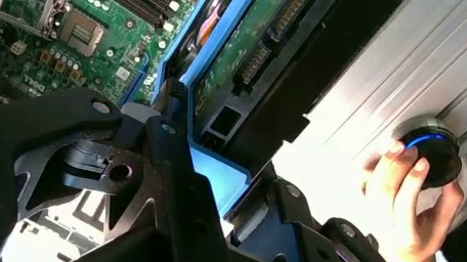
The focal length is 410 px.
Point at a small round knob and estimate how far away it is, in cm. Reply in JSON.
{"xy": [429, 153], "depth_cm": 41.1}
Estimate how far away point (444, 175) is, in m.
0.42
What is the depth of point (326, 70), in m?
0.12
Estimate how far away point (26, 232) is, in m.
0.37
